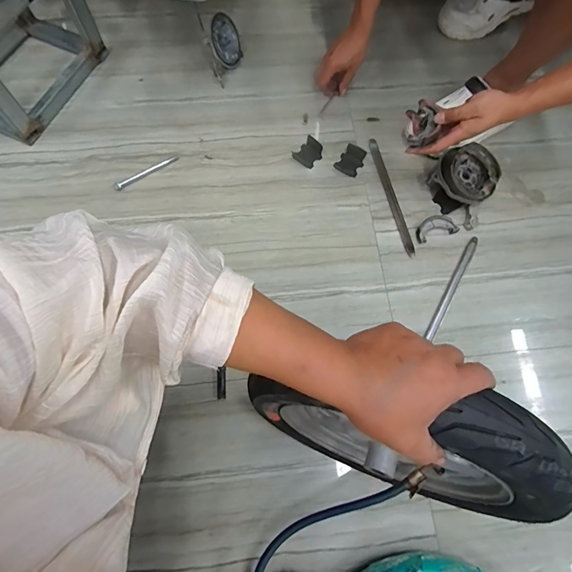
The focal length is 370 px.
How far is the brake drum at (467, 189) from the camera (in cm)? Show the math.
Edges: (484, 146), (443, 214)
True span ~ 16.5 cm
Apparent span = sqrt((484 - 443)**2 + (214 - 146)**2) = 79 px
Depth = focal length * true span / apparent span = 370 * 16.5 / 79 = 77.3 cm
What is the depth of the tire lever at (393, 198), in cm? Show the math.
Edges: (370, 138), (412, 256)
True span ~ 26.9 cm
Apparent span = sqrt((412 - 370)**2 + (256 - 138)**2) = 125 px
Depth = focal length * true span / apparent span = 370 * 26.9 / 125 = 79.6 cm
